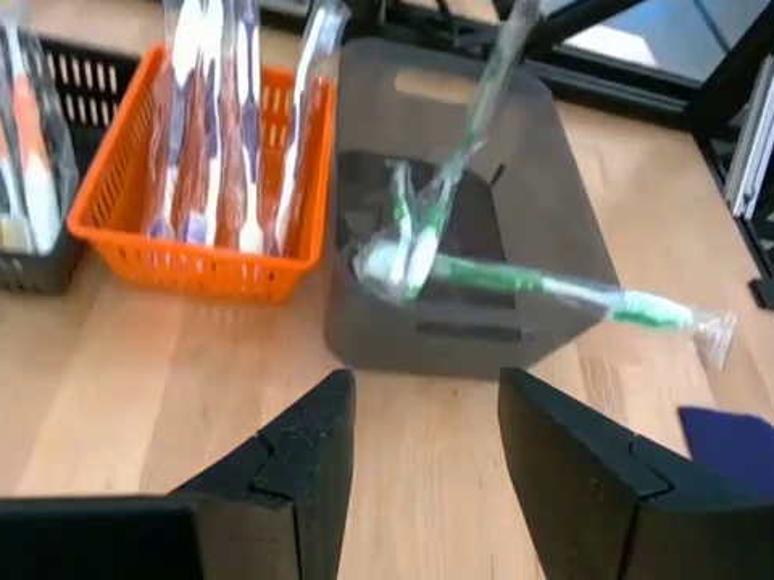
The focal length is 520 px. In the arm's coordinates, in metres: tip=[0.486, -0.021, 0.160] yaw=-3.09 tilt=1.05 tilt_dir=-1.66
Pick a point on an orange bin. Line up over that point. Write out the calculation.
Orange bin: at (221, 273)
Spot straight below the gripper: (313, 556)
Error right in the picture ~ -0.061 m
Error up in the picture ~ 0.115 m
Picture right, in the arm's axes = (cos(yaw), sin(yaw)) = (cos(-3.09), sin(-3.09)) = (-0.999, -0.052)
Picture up, in the arm's axes = (-sin(yaw), cos(yaw)) = (0.052, -0.999)
Move = error right * picture right + error up * picture up = -0.061 * (-0.999, -0.052) + 0.115 * (0.052, -0.999) = (0.067, -0.112) m
New position = tip + move = (0.486, -0.021) + (0.067, -0.112) = (0.553, -0.133) m
Length of the move = sqrt(0.067**2 + (-0.112)**2) = 0.131 m
Lined up to begin with (within 0.02 m)? 0.131 >= 0.02, so no
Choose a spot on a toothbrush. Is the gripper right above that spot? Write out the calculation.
Toothbrush: at (247, 37)
Spot straight below the gripper: (313, 556)
Error right in the picture ~ -0.075 m
Error up in the picture ~ 0.262 m
Picture right, in the arm's axes = (cos(yaw), sin(yaw)) = (cos(-3.09), sin(-3.09)) = (-0.999, -0.052)
Picture up, in the arm's axes = (-sin(yaw), cos(yaw)) = (0.052, -0.999)
Move = error right * picture right + error up * picture up = -0.075 * (-0.999, -0.052) + 0.262 * (0.052, -0.999) = (0.089, -0.258) m
New position = tip + move = (0.486, -0.021) + (0.089, -0.258) = (0.575, -0.279) m
Length of the move = sqrt(0.089**2 + (-0.258)**2) = 0.273 m
Lined up (within 0.02 m)? 0.273 >= 0.02, so no
